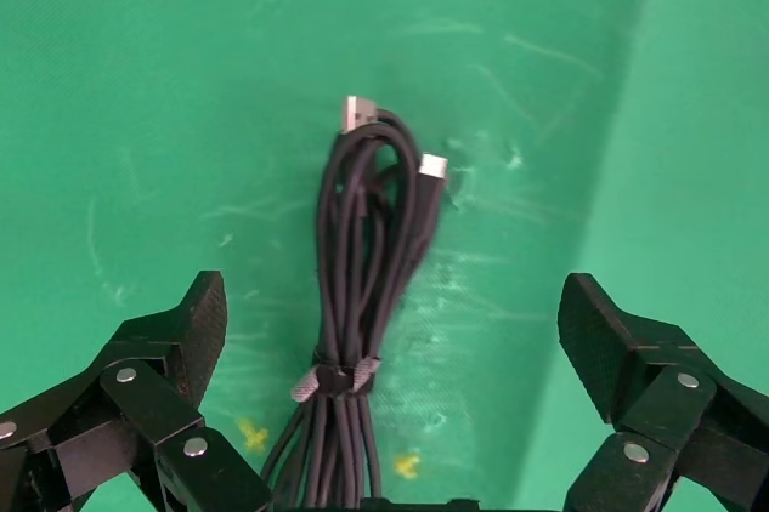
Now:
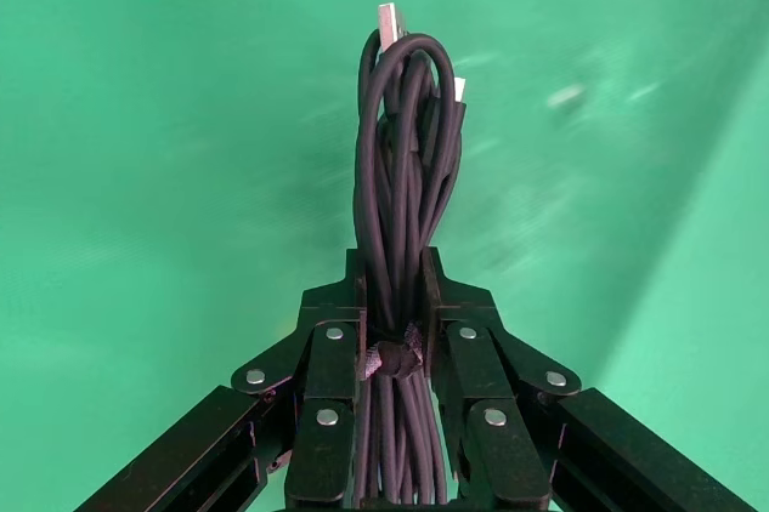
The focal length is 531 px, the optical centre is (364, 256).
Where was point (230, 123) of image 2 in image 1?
[148, 259]
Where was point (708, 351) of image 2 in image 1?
hidden
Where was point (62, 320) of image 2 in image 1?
hidden
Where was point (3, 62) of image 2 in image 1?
out of view
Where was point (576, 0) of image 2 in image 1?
[432, 90]
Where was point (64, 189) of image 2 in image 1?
[20, 343]
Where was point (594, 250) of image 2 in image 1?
[501, 307]
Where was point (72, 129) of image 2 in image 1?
[15, 291]
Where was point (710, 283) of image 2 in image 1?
hidden
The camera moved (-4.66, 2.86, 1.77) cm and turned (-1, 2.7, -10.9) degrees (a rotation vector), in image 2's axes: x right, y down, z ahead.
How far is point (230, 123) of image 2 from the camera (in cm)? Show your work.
Match in image 1: (148, 259)
Lens distortion: small
With the camera's turn undone = (148, 259) rotated by (1, -2.7, 10.9) degrees = (123, 206)
Shift in x = 123 - 230 = -107 px
Pixels from centre = 123 - 364 = -241 px
Depth = (focal length * move right - pixels from centre * move ahead) / shift = (531 * (-4.66) - (-241) * 1.77) / (-107) = (-2474.46 - (-426.57)) / (-107) = -2047.89 / (-107) = 19.1 cm
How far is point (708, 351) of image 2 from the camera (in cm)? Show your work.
Match in image 1: hidden, so can't triangulate
Depth: about 20.8 cm
